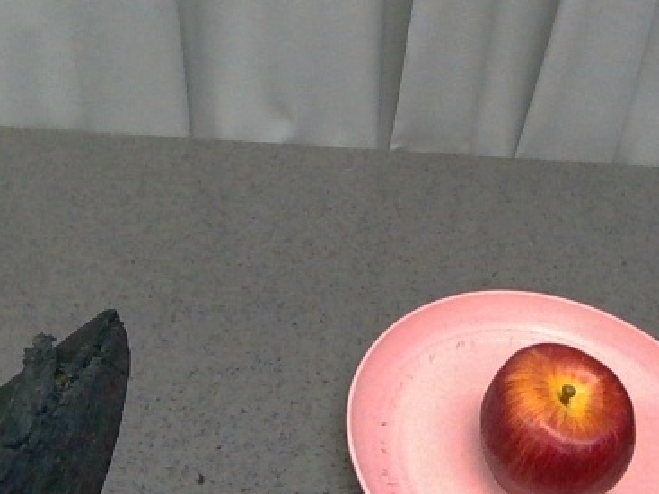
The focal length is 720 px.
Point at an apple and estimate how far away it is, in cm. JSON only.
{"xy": [557, 412], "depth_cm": 35.1}
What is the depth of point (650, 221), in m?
0.64
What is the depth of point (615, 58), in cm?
65.0
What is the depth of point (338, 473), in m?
0.40
